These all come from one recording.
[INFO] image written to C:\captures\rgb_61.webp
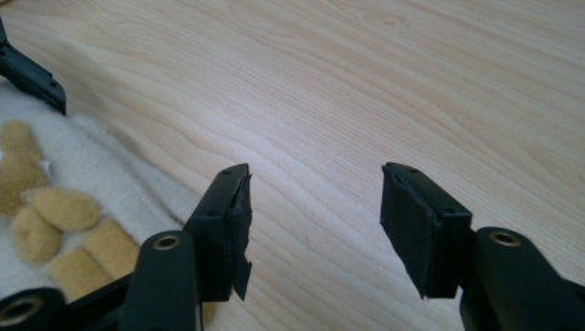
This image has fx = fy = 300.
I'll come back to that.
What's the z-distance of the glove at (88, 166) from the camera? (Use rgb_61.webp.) It's roughly 0.154 meters from the lens.
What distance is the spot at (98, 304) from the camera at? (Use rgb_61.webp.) It's 0.060 meters away.
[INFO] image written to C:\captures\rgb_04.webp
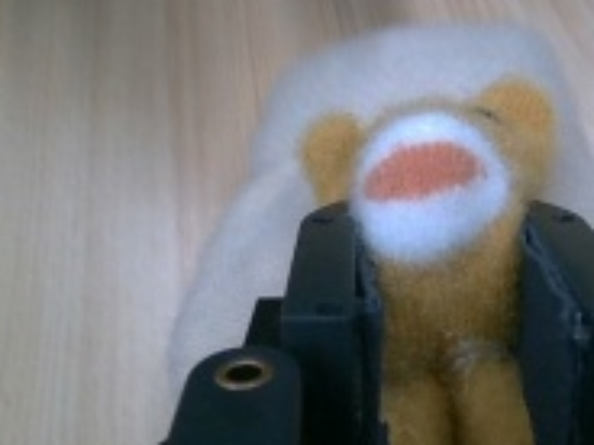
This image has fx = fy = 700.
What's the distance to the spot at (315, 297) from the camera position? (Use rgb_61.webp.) 0.152 meters from the camera.
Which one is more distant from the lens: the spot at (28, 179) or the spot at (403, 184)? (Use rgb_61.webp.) Probably the spot at (28, 179).
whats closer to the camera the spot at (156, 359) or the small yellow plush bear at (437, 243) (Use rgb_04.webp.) The small yellow plush bear at (437, 243) is in front.
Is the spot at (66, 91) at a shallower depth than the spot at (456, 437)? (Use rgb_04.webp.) nope
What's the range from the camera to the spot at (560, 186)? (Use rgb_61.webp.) 0.180 meters.
